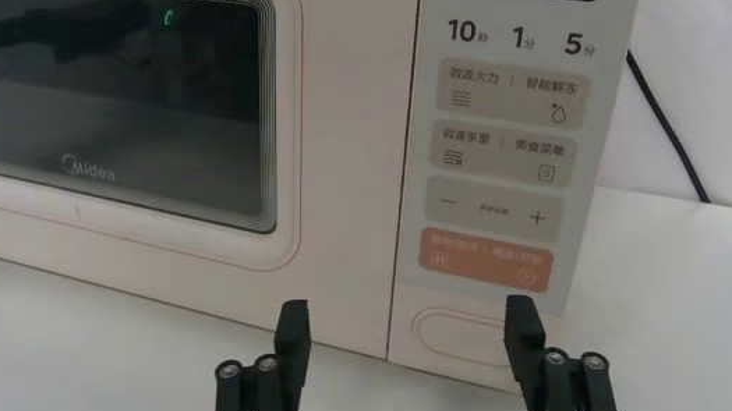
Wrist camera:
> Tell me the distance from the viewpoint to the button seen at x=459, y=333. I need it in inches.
roughly 10.5 inches
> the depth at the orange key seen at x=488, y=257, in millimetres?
roughly 248 millimetres
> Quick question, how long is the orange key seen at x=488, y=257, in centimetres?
roughly 5.9 centimetres
